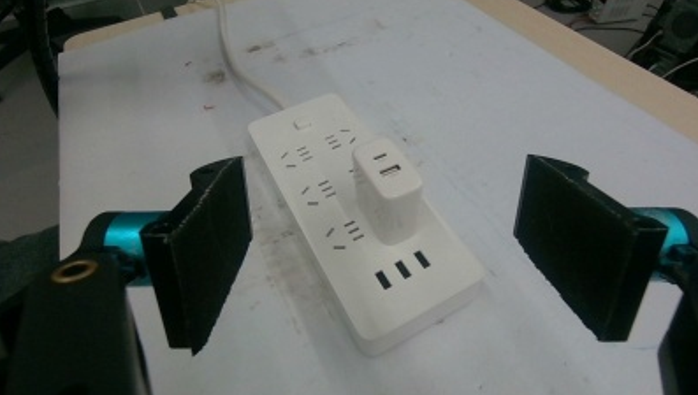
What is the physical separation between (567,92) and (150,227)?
40.3 centimetres

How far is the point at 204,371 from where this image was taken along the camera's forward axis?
0.758 ft

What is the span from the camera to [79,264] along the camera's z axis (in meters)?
0.070

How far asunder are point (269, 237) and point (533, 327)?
0.189m

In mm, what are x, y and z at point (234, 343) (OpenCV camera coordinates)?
(-72, 92, 240)

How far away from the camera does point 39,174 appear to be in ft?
4.119

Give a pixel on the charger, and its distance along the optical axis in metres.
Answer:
(382, 192), 0.216 metres

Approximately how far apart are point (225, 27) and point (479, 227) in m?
0.417

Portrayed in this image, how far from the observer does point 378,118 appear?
1.206 feet

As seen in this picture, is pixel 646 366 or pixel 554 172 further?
pixel 646 366

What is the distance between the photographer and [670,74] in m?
1.319

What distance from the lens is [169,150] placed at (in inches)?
14.26

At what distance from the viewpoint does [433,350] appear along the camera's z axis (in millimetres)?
227

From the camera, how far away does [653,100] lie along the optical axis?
355 millimetres

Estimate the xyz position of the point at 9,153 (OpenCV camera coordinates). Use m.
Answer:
(-1.180, -0.153, 1.334)

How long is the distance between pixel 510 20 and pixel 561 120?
0.680 feet

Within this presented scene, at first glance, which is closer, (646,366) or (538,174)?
(538,174)

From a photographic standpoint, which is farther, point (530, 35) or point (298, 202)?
point (530, 35)
